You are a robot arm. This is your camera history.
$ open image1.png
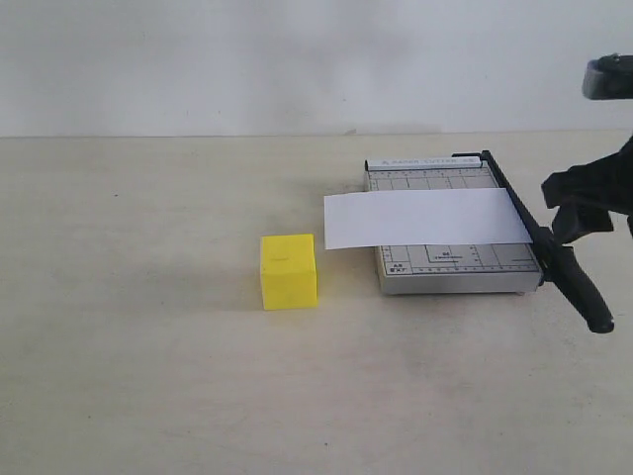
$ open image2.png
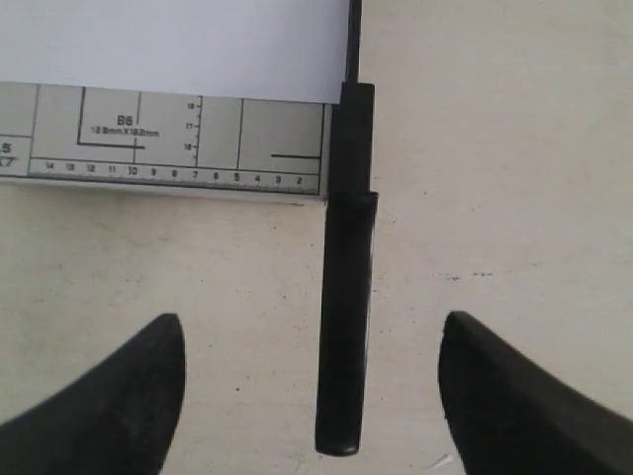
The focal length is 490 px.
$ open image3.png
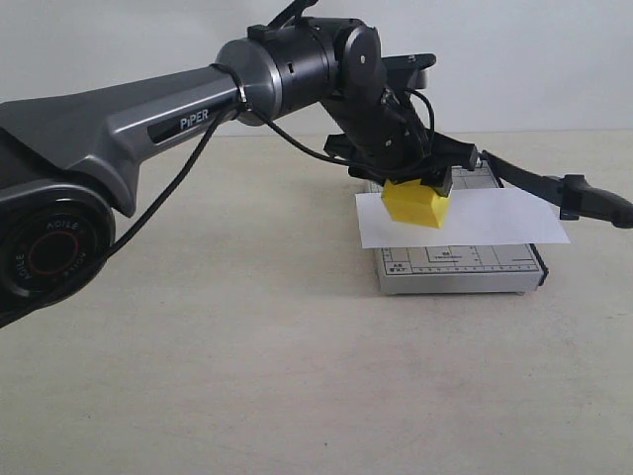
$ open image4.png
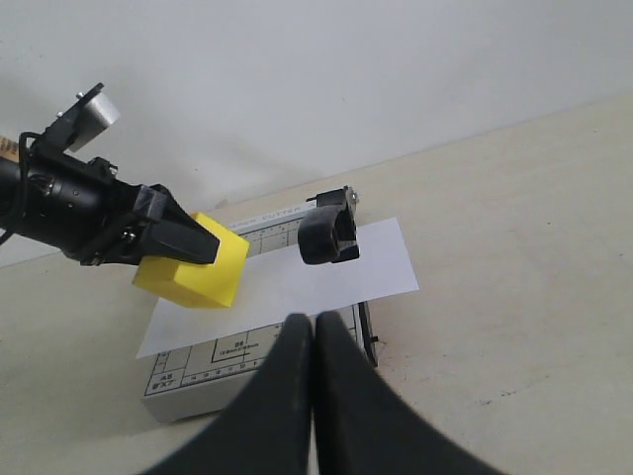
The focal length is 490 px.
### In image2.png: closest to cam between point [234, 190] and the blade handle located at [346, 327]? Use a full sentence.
For point [234, 190] versus the blade handle located at [346, 327], closer to the camera is the blade handle located at [346, 327].

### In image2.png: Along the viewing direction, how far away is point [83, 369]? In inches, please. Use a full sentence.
Point [83, 369] lies at roughly 10.6 inches from the camera.

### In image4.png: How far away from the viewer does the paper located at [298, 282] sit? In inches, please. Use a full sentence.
The z-distance from the camera to the paper located at [298, 282] is 17.5 inches.

